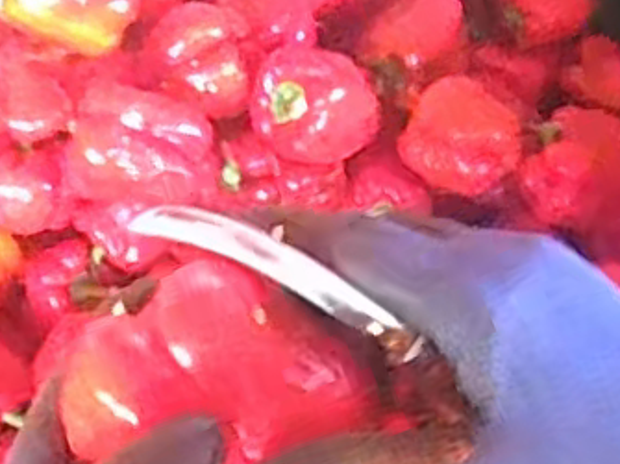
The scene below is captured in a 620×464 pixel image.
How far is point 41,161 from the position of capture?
85.1 centimetres

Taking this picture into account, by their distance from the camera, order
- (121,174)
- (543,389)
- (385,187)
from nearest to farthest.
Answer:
(543,389) < (121,174) < (385,187)

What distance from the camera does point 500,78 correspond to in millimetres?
1065

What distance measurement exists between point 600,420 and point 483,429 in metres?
0.030

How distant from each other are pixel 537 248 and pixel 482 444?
2.50 inches

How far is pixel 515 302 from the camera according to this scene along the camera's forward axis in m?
0.303

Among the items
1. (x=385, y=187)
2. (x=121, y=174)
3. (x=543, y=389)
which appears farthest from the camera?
(x=385, y=187)

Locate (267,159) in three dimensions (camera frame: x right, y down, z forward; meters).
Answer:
(-0.033, -0.056, 0.847)

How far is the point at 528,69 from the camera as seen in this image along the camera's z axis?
106.8cm

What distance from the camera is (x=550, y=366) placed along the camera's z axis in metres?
0.297

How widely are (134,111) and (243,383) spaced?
1.603 ft

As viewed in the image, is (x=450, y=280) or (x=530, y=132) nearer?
(x=450, y=280)

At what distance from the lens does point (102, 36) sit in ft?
2.730

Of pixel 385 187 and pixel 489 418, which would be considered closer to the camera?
pixel 489 418

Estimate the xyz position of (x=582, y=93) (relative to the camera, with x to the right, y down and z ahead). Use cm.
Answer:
(26.7, -13.7, 107.8)

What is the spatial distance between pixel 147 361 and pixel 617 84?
2.821ft

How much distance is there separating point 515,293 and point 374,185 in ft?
1.923

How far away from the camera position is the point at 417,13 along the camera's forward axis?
96.1 cm

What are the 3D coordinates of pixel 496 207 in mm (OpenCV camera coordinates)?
(161, -21, 946)

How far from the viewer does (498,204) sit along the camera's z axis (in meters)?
0.944

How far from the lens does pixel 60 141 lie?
33.35 inches

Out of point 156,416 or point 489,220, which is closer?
point 156,416

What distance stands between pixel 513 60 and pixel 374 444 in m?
0.823
